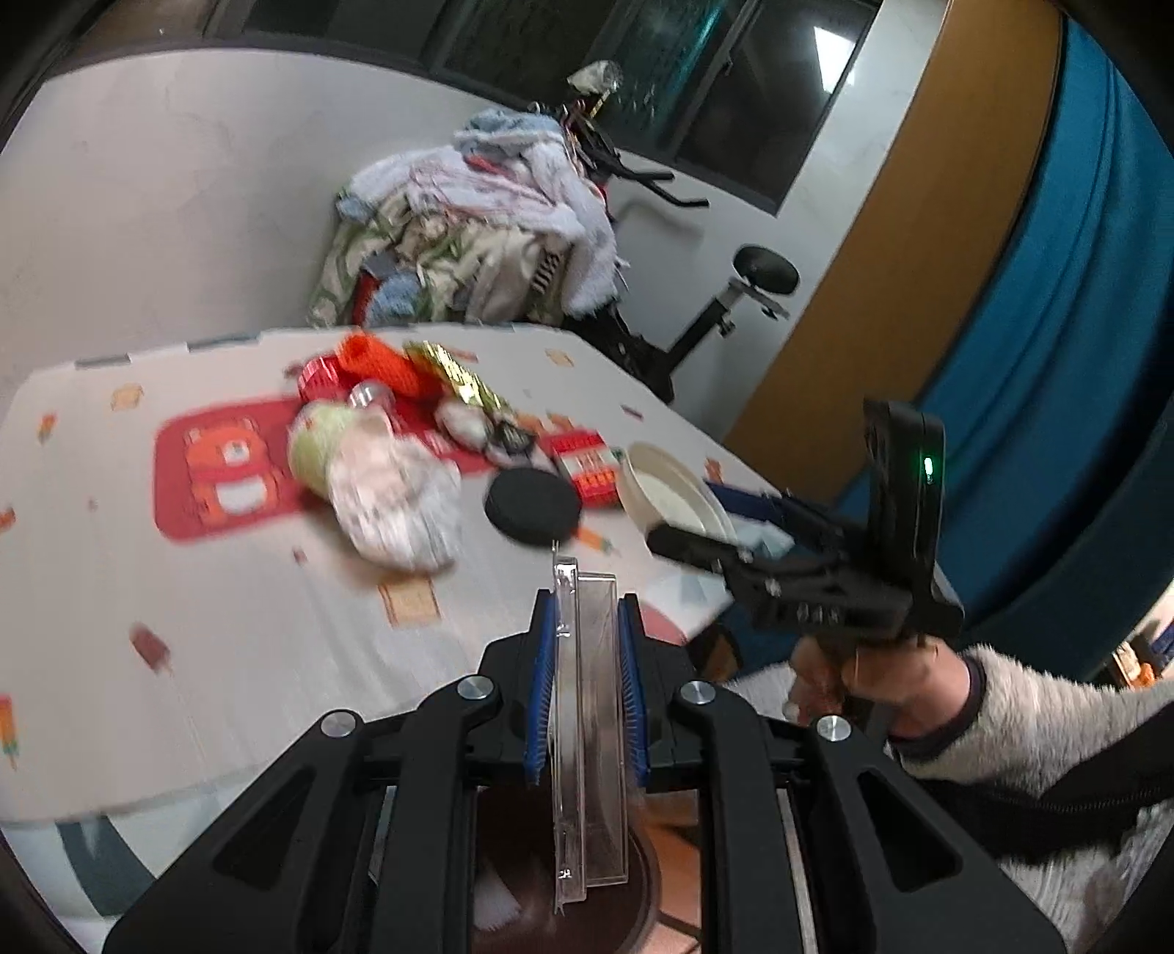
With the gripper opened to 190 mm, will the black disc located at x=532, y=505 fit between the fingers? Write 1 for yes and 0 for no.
1
